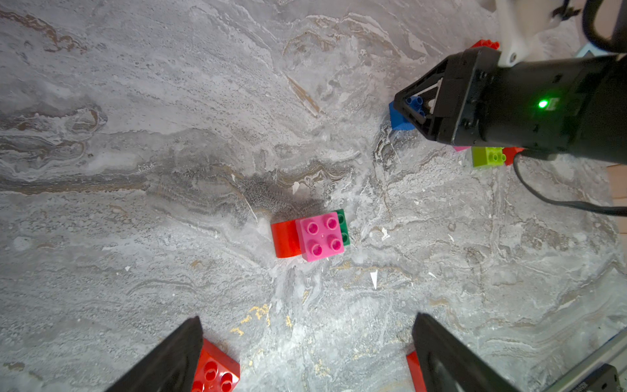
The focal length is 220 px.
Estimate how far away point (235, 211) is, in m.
0.209
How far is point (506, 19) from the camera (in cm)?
15.9
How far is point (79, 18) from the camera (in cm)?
18.4
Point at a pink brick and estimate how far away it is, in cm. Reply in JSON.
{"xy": [320, 236], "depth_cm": 17.4}
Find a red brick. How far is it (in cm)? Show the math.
Pixel: (284, 238)
Opposite edges: (282, 222), (289, 256)
Size in the image = √((289 - 282)² + (256 - 222)²) = 35 px
Real size ≈ 3.1 cm
Depth = focal length · real size / size in the image = 220 · 3.1 / 35 = 19.5 cm
